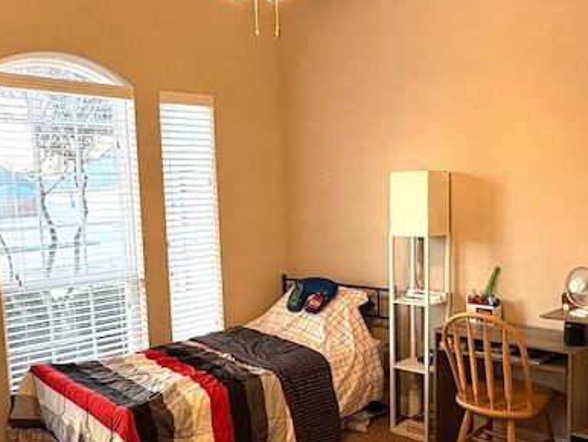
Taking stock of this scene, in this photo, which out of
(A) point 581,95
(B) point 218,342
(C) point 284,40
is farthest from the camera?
(C) point 284,40

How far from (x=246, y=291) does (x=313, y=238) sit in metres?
0.62

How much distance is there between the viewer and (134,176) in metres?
3.73

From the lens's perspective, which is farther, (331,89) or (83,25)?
(331,89)

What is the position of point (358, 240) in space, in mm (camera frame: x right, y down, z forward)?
(439, 133, 4195)

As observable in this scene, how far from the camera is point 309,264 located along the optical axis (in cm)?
450

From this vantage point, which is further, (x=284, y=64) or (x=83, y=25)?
(x=284, y=64)

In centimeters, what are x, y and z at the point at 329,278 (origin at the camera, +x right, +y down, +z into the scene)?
(25, 41, 437)

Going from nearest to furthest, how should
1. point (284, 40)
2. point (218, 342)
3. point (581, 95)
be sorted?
point (581, 95), point (218, 342), point (284, 40)

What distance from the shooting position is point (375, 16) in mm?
3934

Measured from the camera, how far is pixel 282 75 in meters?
4.56

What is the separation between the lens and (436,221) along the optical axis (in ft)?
11.5

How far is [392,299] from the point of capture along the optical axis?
3.63 meters

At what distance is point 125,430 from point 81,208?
1.48m

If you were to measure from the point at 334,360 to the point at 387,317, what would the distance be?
0.68 meters

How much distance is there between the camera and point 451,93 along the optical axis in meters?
3.61

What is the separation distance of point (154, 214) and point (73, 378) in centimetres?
118

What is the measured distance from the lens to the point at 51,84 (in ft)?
11.0

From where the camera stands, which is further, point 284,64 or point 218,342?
point 284,64

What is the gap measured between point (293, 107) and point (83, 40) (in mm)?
1575

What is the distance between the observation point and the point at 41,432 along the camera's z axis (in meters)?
3.20

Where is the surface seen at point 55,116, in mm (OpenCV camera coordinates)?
(-1337, -582, 3419)

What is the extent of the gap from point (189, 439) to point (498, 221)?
79.8 inches
